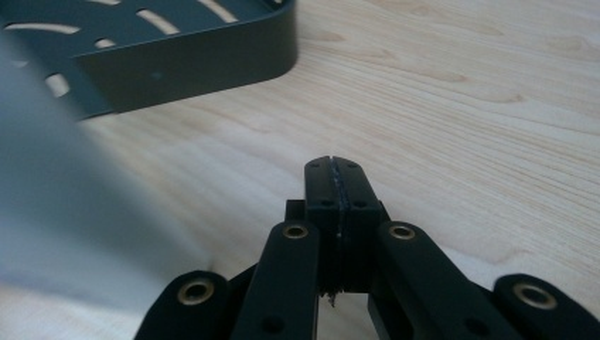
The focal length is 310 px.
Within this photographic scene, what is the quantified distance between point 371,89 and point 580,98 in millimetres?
124

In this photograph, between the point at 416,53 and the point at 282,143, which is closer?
the point at 282,143

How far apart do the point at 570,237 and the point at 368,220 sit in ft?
0.406

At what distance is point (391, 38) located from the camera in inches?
8.43

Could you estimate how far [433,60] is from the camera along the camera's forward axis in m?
0.202

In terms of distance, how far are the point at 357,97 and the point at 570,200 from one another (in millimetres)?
120

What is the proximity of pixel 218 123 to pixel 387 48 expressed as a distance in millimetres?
124

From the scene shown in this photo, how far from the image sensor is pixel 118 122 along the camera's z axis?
179mm

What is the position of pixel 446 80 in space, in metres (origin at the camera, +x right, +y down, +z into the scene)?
(0.092, -0.056, 0.192)

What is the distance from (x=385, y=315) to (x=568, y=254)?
11.9cm

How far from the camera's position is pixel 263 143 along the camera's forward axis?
169mm

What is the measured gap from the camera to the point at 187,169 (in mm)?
161

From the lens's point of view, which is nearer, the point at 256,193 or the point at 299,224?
the point at 299,224

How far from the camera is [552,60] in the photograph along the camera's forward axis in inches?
7.88

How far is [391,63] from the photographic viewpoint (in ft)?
0.660

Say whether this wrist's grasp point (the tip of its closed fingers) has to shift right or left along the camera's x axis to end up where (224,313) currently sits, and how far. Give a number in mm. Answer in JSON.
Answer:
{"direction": "left", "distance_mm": 22}

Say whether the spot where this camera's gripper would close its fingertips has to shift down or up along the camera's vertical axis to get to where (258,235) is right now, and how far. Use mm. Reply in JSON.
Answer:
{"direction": "down", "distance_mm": 24}

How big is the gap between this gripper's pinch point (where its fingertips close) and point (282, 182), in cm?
4.8

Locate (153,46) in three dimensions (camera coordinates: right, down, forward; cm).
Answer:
(-7.4, -6.2, 15.5)

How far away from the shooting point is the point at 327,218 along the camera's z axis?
7.9cm

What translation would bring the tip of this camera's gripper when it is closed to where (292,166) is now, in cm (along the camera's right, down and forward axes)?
(-1.3, -0.8, 4.9)

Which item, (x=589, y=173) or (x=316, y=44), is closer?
(x=589, y=173)

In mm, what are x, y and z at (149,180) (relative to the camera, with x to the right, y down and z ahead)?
(-77, 6, 158)

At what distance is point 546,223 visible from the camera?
5.62 inches

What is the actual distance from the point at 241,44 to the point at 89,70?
7.8 cm

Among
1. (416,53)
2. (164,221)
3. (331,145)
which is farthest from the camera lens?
(416,53)

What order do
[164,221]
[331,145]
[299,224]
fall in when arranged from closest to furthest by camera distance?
[299,224]
[164,221]
[331,145]
